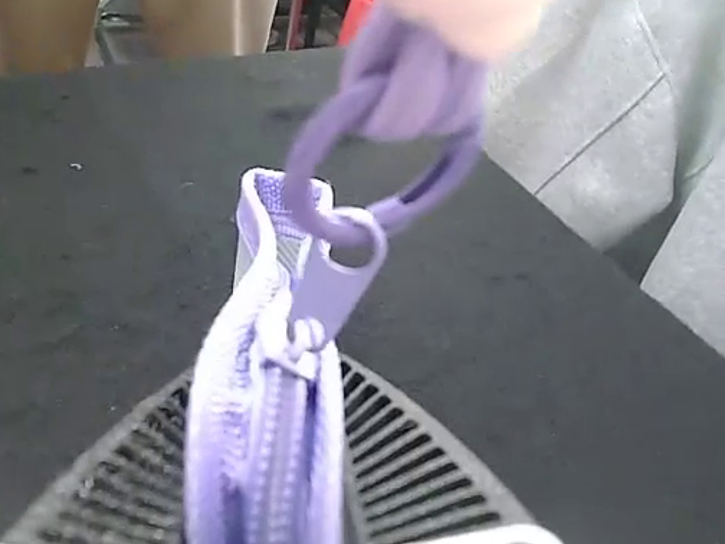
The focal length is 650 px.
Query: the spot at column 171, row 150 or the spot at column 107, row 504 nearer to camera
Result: The spot at column 107, row 504 is closer to the camera.
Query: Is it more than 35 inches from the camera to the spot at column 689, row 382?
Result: no
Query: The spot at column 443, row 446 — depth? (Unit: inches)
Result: Around 4.0 inches.
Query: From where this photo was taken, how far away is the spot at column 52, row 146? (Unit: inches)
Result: The spot at column 52, row 146 sits about 18.5 inches away.
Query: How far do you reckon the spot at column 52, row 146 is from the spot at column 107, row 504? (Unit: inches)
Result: Somewhere around 17.5 inches.
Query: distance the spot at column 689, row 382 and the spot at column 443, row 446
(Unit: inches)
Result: About 15.7 inches apart.
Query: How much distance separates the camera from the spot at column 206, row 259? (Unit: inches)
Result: About 16.7 inches from the camera.
